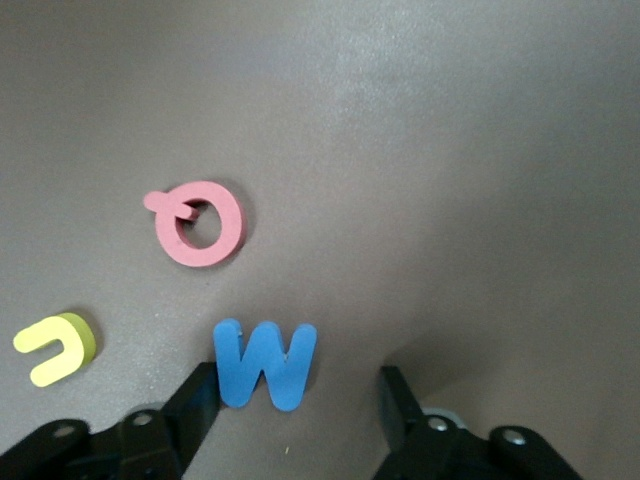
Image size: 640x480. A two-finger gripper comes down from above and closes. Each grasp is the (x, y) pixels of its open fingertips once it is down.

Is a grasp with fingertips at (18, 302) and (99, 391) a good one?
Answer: Yes

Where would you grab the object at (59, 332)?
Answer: [[8, 371], [113, 319]]

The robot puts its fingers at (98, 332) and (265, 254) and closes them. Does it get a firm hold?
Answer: No

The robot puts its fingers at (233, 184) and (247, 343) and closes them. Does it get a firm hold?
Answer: No

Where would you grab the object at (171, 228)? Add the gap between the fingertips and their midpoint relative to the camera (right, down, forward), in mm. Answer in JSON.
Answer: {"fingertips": [[191, 292], [210, 153]], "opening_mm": 53, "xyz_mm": [-47, -8, 148]}

